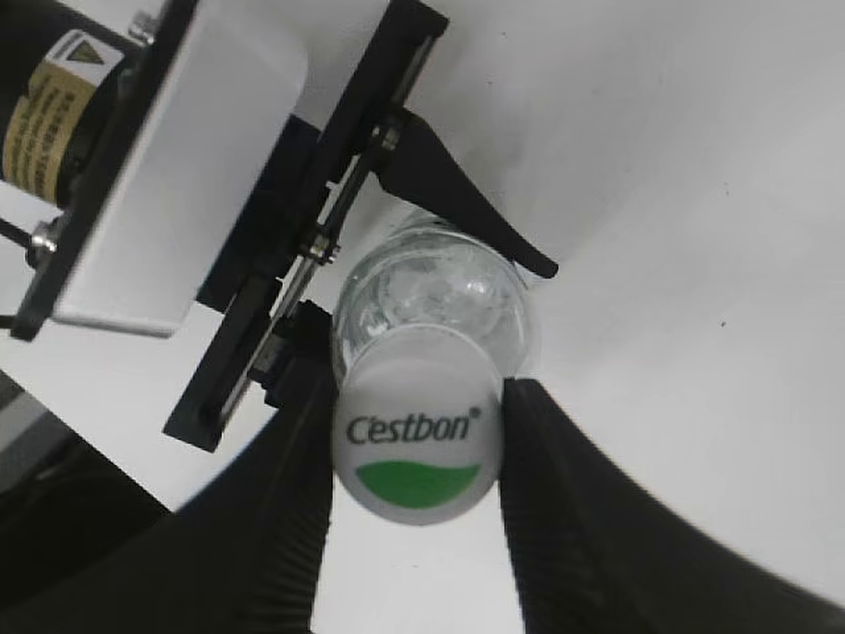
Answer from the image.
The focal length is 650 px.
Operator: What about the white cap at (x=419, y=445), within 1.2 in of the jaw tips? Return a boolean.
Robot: True
